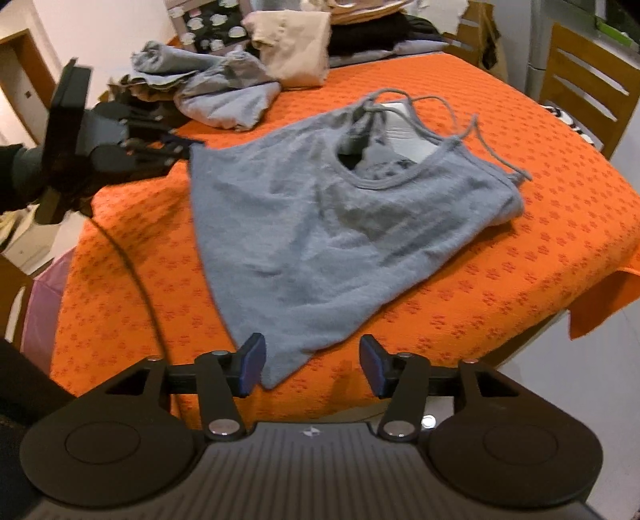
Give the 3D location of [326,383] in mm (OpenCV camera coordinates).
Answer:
(7, 76, 192)

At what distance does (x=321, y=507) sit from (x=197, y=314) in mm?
226

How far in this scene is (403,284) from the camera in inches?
8.14

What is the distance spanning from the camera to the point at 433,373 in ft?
0.283

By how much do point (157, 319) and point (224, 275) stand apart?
7.8 centimetres

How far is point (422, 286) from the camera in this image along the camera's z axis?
21.2cm

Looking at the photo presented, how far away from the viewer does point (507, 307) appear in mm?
190

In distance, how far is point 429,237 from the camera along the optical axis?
0.205 metres

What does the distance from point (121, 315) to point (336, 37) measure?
0.601 m

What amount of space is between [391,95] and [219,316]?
1.326 ft

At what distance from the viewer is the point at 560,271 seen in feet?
0.620

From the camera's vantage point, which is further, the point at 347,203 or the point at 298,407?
the point at 347,203

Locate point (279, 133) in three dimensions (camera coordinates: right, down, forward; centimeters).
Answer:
(-4.7, -17.7, 34.9)

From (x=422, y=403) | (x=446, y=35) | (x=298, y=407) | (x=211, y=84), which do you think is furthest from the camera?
(x=446, y=35)

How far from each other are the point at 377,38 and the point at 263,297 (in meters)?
0.578

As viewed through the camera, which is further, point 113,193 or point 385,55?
point 385,55

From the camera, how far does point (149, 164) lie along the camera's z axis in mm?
236

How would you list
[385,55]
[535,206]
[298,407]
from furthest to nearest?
[385,55] → [535,206] → [298,407]

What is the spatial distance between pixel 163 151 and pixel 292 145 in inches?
5.58

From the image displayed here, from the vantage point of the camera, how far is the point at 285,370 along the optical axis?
0.196 meters

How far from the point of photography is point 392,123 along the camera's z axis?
9.38 inches

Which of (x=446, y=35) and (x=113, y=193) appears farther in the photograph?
(x=446, y=35)

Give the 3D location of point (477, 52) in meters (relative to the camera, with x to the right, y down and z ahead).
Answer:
(0.603, -0.815, 0.754)
